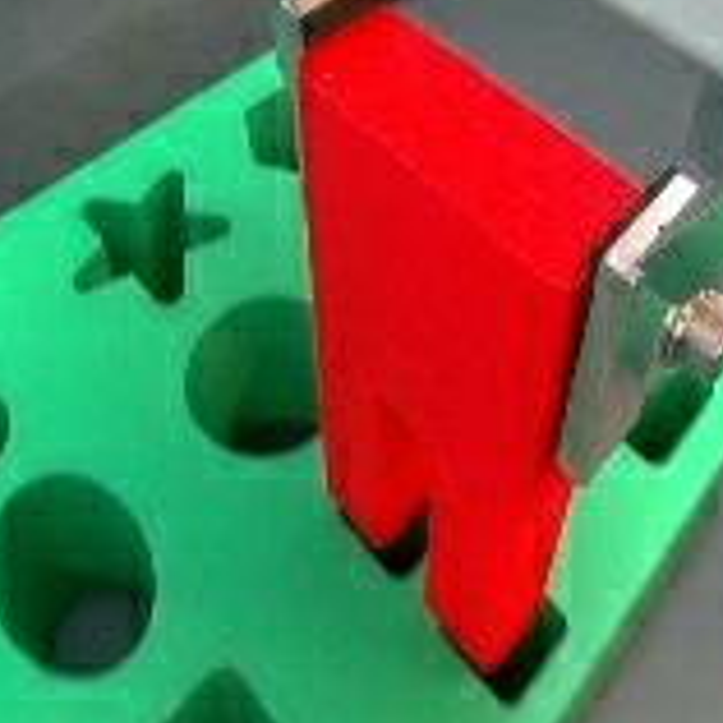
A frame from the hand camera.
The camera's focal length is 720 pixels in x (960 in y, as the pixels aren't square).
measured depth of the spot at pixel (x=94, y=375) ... 23.2 centimeters.
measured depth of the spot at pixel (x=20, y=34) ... 34.6 centimeters.
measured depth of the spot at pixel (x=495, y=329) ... 12.1 centimeters.
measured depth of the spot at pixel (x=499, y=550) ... 14.8 centimeters.
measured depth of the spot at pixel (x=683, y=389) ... 23.9 centimeters.
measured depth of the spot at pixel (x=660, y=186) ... 10.9 centimeters.
